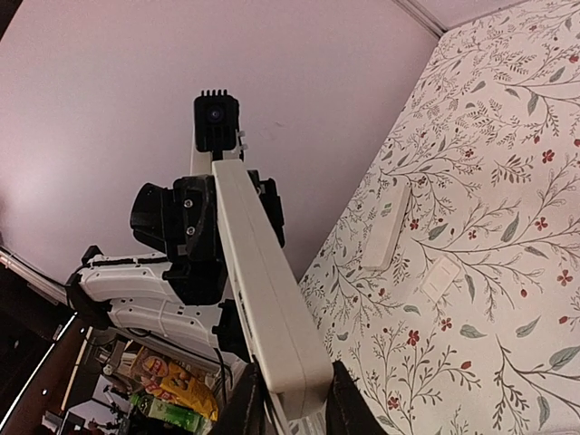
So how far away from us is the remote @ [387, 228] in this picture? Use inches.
I'd say 17.2 in.
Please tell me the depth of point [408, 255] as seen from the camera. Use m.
Somewhere near 0.392 m.
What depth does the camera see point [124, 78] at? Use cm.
53.4 cm or so.
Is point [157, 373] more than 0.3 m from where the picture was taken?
Yes.
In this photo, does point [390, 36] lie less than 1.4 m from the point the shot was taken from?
Yes.
